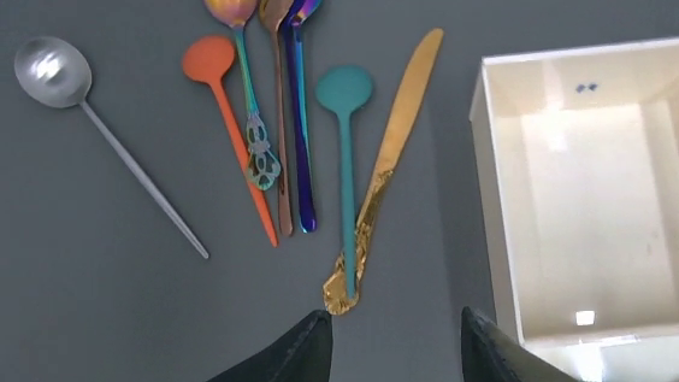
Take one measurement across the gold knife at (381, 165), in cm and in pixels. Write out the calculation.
Real size ≈ 21.6 cm
Edges: (334, 313), (423, 39)
Apparent size = √((423 − 334)² + (313 − 39)²) = 288 px
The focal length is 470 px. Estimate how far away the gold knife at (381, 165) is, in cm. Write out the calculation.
Distance = focal length × real size ÷ apparent size = 470 × 21.6 ÷ 288 = 35.2 cm
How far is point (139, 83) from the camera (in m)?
0.36
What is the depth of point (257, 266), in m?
0.34
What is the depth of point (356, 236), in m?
0.33
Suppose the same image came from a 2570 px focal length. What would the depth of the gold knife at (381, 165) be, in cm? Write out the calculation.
Distance = focal length × real size ÷ apparent size = 2570 × 21.6 ÷ 288 = 192.8 cm
